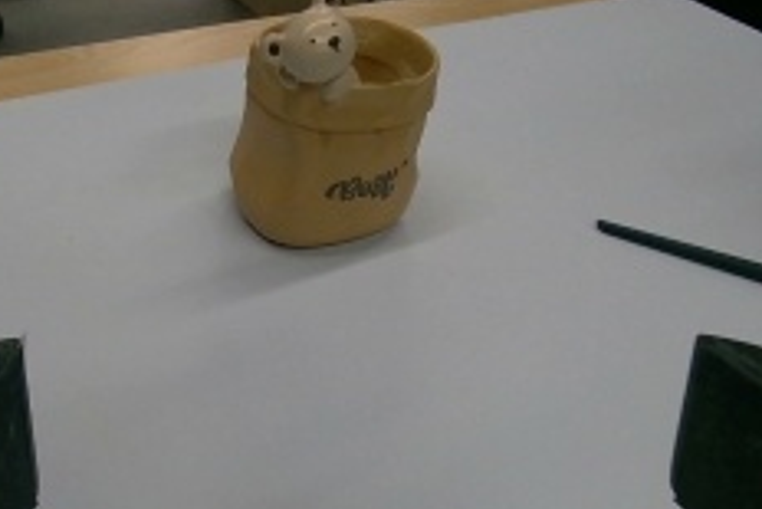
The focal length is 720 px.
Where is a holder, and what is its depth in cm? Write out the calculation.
Position in the image: (336, 129)
Endpoints: (243, 103), (420, 142)
Size in the image = sqrt((420 - 243)**2 + (142 - 103)**2) = 181 px
Actual size ~ 7.5 cm
Depth = focal length * actual size / size in the image = 720 * 7.5 / 181 = 29.8 cm
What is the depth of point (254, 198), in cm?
30.7
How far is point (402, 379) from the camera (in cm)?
26.9
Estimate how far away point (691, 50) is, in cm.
51.8
